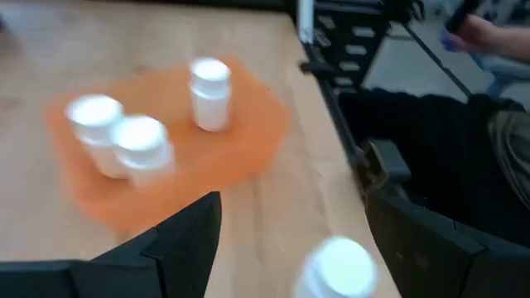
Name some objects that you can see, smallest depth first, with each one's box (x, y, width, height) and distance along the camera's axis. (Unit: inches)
- white plastic bottle: [292, 237, 85, 61], 6.2 in
- white plastic bottle: [112, 115, 63, 72], 7.8 in
- white plastic bottle: [65, 94, 61, 84], 8.2 in
- orange tray: [44, 59, 246, 174], 8.3 in
- white plastic bottle: [190, 58, 41, 74], 10.2 in

